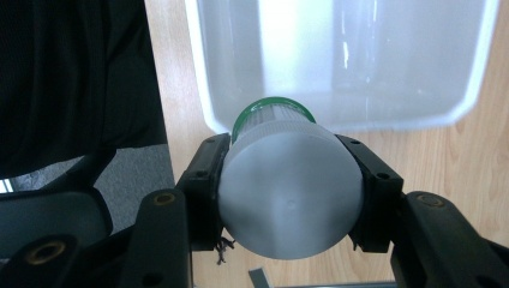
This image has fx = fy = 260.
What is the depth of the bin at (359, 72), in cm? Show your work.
True size ≈ 31.2 cm
Edges: (195, 66), (485, 66)
Size in the image = 485 - 195 = 290 px
Depth = focal length × true size / size in the image = 260 × 31.2 / 290 = 28.0 cm
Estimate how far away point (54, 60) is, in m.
0.274
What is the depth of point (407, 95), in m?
0.292
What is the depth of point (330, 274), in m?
0.378
